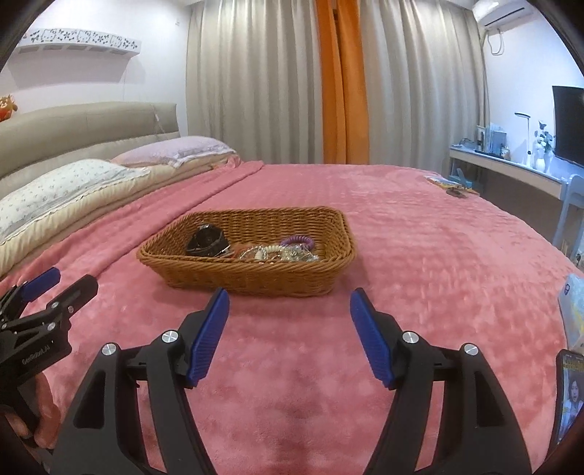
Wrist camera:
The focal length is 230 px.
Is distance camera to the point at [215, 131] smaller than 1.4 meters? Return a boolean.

False

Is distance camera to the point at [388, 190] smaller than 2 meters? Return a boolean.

True

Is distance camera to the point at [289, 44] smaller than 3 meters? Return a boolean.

True

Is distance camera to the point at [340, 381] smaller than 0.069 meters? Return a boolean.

False

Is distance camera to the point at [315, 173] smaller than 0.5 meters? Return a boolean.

False

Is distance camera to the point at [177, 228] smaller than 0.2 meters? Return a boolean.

False

